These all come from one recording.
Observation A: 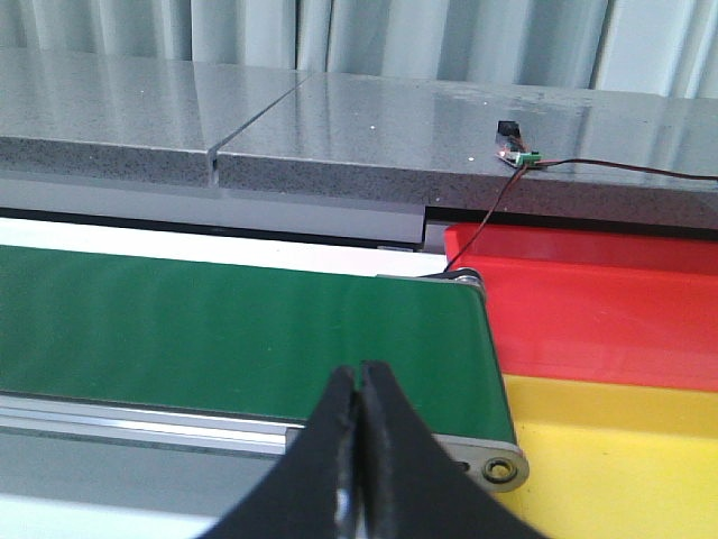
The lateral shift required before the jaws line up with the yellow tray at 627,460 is 16.3 cm to the right.
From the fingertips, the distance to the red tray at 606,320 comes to 43.6 cm.
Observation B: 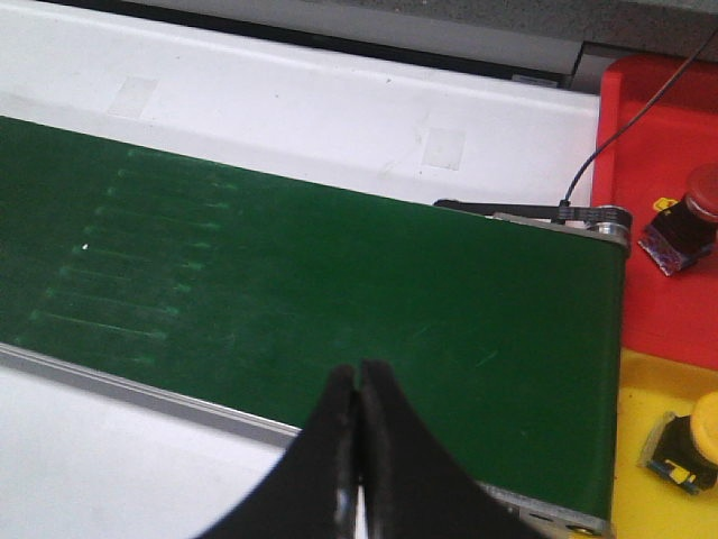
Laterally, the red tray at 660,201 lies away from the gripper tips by 19.9 cm to the right.
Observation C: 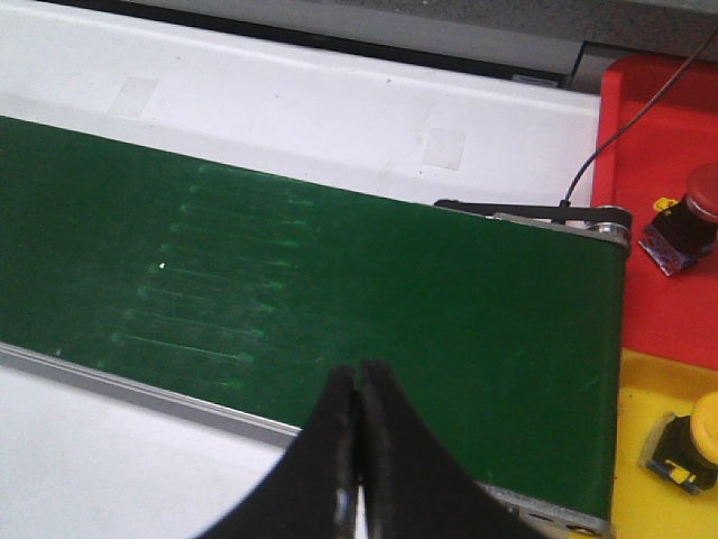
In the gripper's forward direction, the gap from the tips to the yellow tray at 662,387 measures 19.5 cm.
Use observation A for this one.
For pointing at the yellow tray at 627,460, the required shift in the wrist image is down.
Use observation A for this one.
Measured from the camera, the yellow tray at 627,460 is 34.3 cm away.
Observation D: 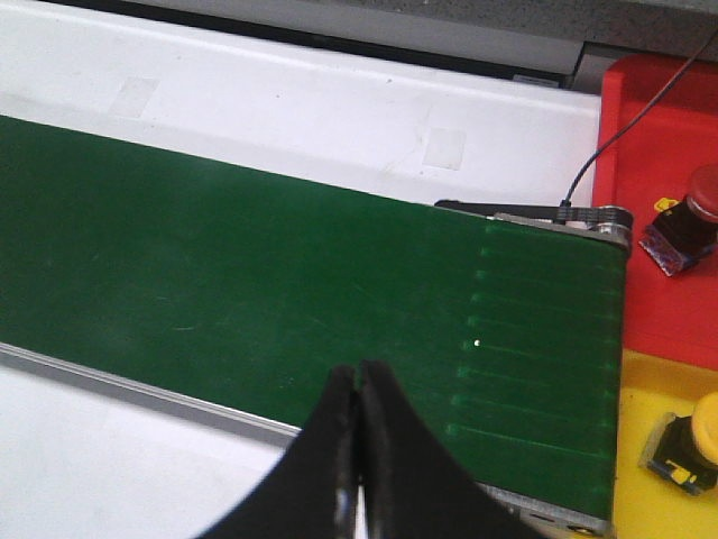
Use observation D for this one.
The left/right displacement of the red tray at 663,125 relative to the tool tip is 24.3 cm to the right.
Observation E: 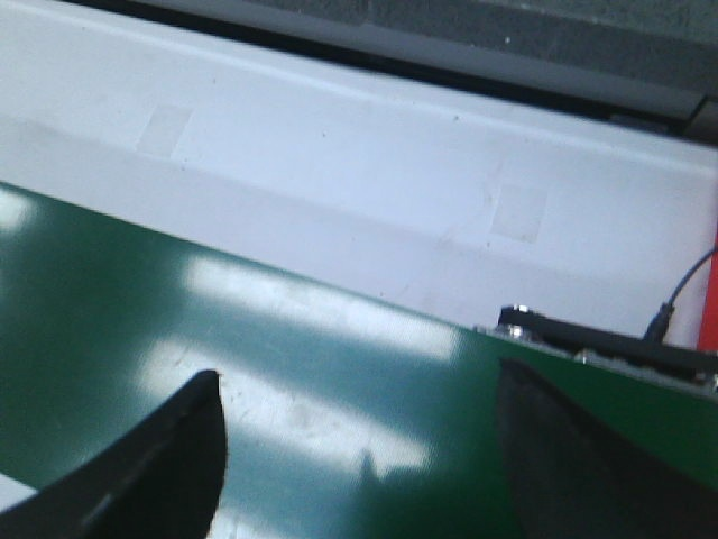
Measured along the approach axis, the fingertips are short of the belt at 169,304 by 17.1 cm.
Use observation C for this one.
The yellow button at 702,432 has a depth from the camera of 26.3 cm.
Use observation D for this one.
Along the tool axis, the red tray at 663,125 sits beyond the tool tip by 36.3 cm.
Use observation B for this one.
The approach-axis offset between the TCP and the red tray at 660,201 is 26.5 cm.
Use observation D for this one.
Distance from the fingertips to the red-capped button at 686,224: 31.4 cm.
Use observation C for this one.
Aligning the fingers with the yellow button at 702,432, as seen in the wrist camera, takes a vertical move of 9.9 cm down.
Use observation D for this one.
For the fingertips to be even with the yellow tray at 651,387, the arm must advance 19.5 cm.
